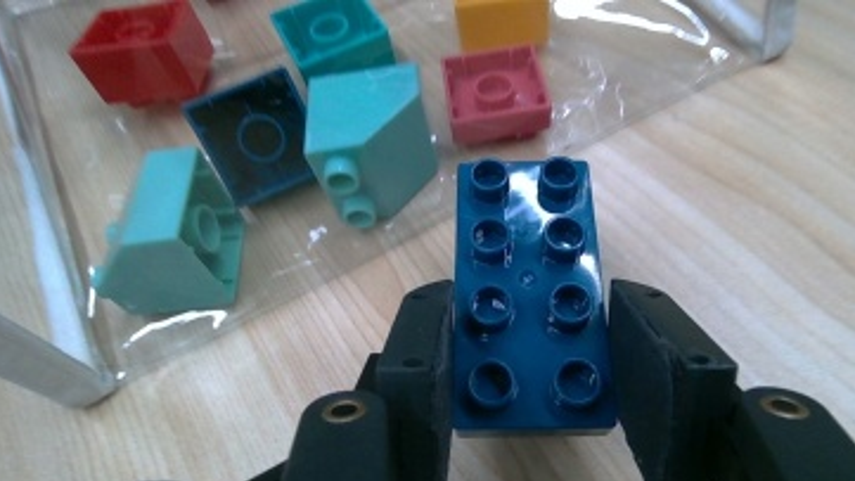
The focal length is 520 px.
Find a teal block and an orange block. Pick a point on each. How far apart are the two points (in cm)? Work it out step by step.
Teal block: at (169, 273), depth ≈ 13.0 cm
Orange block: at (515, 24), depth ≈ 17.2 cm
Difference in the image plane ≈ 12.3 cm
Depth difference = 17.2 - 13.0 = 4.2 cm
Total distance = sqrt(difference in the image plane^2 + depth difference^2) = sqrt(12.3^2 + 4.2^2) = 13.0 cm
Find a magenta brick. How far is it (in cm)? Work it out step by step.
Position in the image: (493, 79)
Opposite edges: (449, 102), (545, 88)
Size in pixels = sqrt((545 - 449)^2 + (102 - 88)^2) = 97 px
Actual size ≈ 3.1 cm
Depth = focal length * actual size / size in pixels = 520 * 3.1 / 97 = 16.6 cm
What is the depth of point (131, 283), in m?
0.131
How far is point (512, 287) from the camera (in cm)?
11.1
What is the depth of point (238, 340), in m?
0.144
